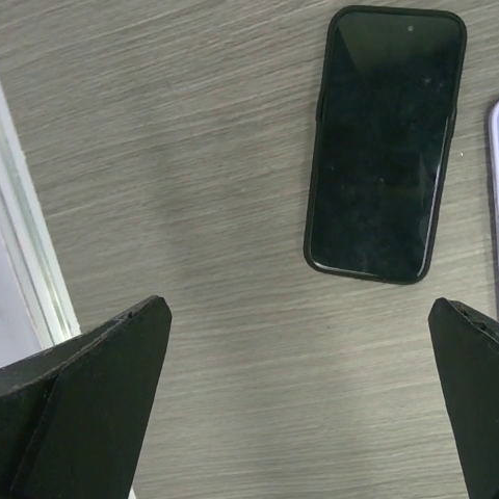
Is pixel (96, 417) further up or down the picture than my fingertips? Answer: down
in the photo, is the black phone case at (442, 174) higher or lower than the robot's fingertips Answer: higher
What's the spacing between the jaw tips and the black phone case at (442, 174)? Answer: 0.140 metres
